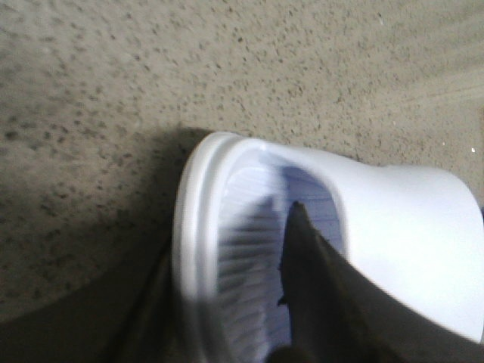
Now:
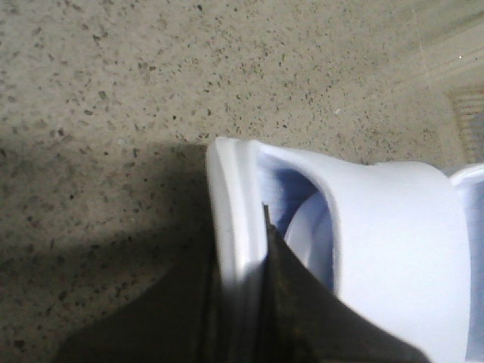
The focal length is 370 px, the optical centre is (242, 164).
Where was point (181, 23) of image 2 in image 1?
[387, 138]
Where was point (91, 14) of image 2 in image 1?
[353, 146]
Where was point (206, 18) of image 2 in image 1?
[398, 130]
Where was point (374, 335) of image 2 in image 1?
on the gripper
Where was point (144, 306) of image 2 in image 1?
on the gripper
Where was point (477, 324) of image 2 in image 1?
out of view
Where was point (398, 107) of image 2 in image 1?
out of view
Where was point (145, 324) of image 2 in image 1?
on the gripper
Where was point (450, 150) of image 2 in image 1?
out of view
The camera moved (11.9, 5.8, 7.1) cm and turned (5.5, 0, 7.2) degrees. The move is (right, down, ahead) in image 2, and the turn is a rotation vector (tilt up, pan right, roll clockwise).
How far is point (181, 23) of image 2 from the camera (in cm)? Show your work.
Match in image 1: (387, 138)
Lens distortion: small
Without the rotation = (387, 138) rotated by (-5.5, 0, -7.2) degrees = (384, 156)
Shift in x = 384 - 181 = 203 px
Pixels from centre = 384 - 242 = 142 px
Depth = (focal length * move right - pixels from centre * move ahead) / shift = (370 * 11.9 - 142 * 7.1) / 203 = (4403 - 1008.2) / 203 = 3394.8 / 203 = 16.7 cm
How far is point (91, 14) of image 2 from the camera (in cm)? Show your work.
Match in image 1: (353, 146)
Lens distortion: small
Without the rotation = (353, 146) rotated by (-5.5, 0, -7.2) degrees = (352, 168)
Shift in x = 352 - 91 = 261 px
Pixels from centre = 352 - 242 = 110 px
Depth = (focal length * move right - pixels from centre * move ahead) / shift = (370 * 11.9 - 110 * 7.1) / 261 = (4403 - 781) / 261 = 3622 / 261 = 13.9 cm
